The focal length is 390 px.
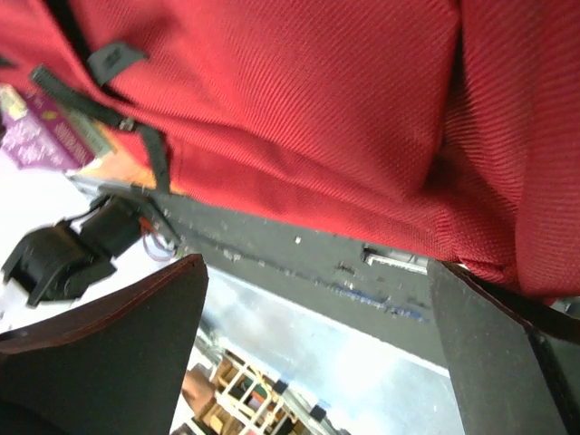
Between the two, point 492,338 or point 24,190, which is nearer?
point 492,338

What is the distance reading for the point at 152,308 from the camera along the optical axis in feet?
0.33

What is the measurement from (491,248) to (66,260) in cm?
45.8

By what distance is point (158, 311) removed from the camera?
0.342 ft

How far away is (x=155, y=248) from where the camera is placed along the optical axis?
0.55 m

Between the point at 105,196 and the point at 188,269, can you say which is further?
the point at 105,196

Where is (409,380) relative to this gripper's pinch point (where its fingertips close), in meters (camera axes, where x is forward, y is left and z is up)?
(0.168, -0.094, -0.119)

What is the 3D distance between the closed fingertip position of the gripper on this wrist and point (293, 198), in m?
0.04

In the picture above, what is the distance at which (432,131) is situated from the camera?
0.10 meters

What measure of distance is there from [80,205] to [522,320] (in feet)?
2.75

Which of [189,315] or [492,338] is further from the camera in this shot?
[189,315]

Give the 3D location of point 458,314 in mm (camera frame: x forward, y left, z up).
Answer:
(113, -51, -29)

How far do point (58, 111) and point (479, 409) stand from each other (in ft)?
1.38

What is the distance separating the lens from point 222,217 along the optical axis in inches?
13.64

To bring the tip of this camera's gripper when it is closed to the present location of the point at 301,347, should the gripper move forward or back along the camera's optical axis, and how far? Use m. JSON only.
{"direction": "forward", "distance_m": 0.337}

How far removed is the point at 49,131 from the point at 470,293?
1.326 ft

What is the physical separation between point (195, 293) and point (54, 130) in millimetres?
333

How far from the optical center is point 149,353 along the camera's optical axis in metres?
0.10

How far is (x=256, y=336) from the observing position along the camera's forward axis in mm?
630

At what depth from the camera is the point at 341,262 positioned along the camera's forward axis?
0.824 feet

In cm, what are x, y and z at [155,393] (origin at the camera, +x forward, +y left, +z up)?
(10.2, 3.4, -4.5)

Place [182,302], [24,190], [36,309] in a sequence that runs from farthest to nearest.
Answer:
[24,190]
[36,309]
[182,302]

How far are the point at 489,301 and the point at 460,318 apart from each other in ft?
0.07

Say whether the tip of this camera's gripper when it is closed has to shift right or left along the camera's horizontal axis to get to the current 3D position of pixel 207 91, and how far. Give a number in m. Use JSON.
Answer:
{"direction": "left", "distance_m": 0.036}

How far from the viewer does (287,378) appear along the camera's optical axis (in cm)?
73.4

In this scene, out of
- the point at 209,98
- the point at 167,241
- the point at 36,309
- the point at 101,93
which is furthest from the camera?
the point at 167,241

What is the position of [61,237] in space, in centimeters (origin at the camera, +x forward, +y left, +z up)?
(46.9, 26.3, -2.3)
